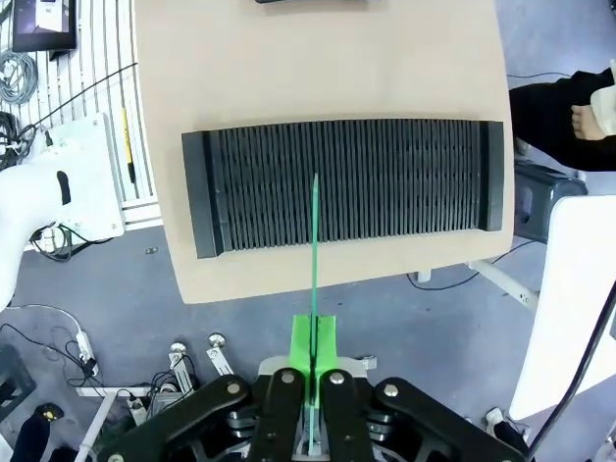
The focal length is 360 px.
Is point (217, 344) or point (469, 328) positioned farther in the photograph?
point (469, 328)

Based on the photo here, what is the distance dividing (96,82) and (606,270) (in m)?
1.236

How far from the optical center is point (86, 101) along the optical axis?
57.1cm

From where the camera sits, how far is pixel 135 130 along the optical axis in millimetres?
604

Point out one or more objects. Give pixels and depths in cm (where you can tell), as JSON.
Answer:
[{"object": "slotted rack", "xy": [404, 202], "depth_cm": 52.3}, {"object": "BCB", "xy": [314, 241]}]

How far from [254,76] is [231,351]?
1.398 meters

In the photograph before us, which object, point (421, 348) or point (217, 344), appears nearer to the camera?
point (217, 344)

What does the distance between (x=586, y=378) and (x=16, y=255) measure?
4.436 feet

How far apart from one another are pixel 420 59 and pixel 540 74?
1.464 metres

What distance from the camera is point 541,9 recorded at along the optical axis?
1.300 m

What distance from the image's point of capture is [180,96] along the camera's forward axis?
18.61 inches

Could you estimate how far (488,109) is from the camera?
1.709ft

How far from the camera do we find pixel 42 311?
143.4cm

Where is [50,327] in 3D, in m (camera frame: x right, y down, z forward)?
(-1.375, 0.501, 1.457)

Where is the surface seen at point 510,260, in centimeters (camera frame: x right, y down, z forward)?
(106.2, 14.8, 161.9)

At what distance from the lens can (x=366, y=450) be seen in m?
0.070

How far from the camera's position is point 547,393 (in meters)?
0.734

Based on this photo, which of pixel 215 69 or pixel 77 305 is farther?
pixel 77 305
